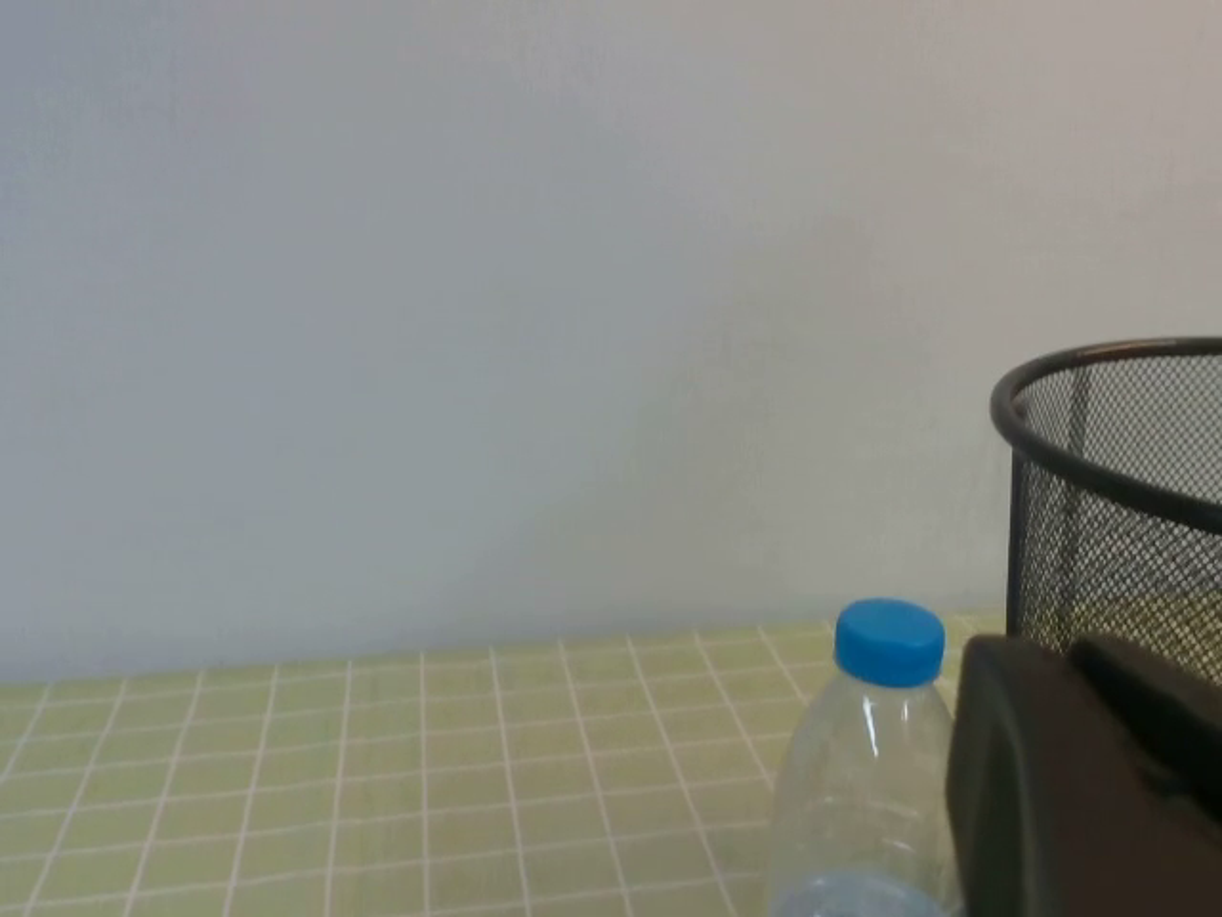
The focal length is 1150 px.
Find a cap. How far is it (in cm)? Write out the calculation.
Pixel: (888, 639)
Opposite edges: (835, 642), (944, 642)
Apparent span = 944 − 835 = 109 px
Physical span ≈ 3.1 cm
Depth = focal length × physical span ÷ apparent span = 1150 × 3.1 ÷ 109 = 32.7 cm
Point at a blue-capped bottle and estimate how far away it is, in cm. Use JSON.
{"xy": [860, 849], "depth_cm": 35.2}
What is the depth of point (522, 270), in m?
0.725
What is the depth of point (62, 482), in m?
0.732
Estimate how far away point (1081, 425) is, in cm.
49.8
